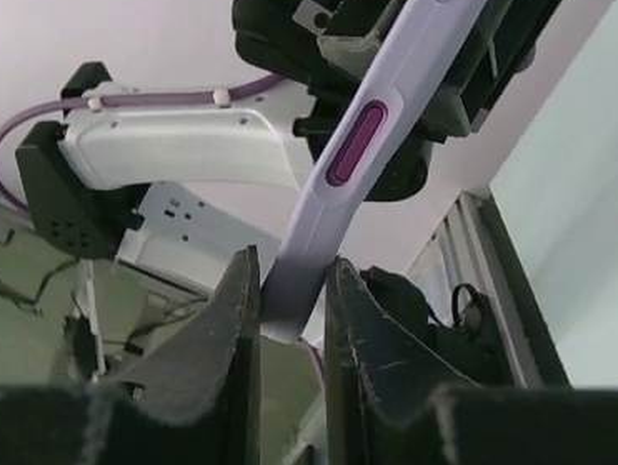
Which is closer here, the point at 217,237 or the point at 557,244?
the point at 217,237

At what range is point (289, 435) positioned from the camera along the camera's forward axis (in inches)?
45.13

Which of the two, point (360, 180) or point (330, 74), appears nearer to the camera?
point (360, 180)

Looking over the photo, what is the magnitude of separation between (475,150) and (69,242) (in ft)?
1.681

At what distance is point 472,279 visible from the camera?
706 mm

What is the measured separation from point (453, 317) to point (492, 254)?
7.9cm

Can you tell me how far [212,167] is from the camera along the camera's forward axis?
0.412 meters

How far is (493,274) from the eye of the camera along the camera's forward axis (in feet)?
2.173

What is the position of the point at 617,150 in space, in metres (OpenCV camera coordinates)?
(0.260, -0.069, 0.547)

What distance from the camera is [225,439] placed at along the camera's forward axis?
6.3 centimetres

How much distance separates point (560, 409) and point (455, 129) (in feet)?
0.644

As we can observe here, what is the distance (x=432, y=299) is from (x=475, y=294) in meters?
0.129

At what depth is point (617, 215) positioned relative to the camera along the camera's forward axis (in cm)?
51.1

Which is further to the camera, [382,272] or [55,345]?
[55,345]

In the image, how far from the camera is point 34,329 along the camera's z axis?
0.982 m

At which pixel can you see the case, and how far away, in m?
[427,5], 0.119 m

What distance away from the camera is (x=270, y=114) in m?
0.376

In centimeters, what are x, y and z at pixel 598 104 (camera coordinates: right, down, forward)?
(27.4, -12.1, 60.9)
